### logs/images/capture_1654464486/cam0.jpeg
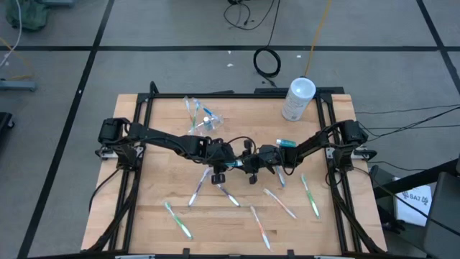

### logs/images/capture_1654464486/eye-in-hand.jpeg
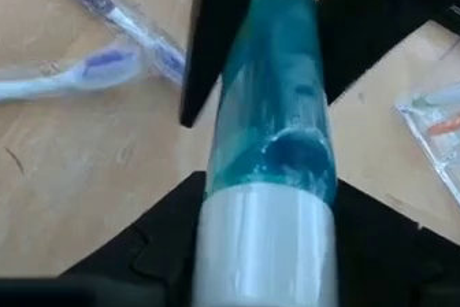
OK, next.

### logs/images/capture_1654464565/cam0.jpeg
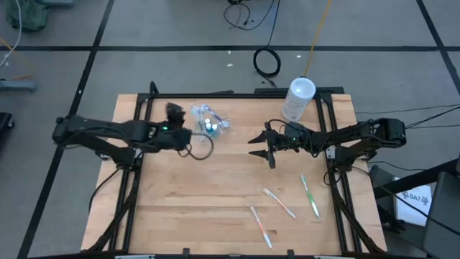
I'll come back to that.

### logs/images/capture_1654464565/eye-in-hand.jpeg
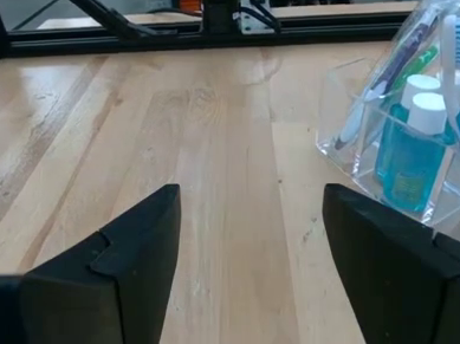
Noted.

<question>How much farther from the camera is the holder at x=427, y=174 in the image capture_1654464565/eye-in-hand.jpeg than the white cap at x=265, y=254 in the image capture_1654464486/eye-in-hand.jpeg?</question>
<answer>20.9cm.</answer>
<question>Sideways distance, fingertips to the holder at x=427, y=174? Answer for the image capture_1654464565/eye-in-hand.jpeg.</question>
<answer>14.4cm to the right.</answer>
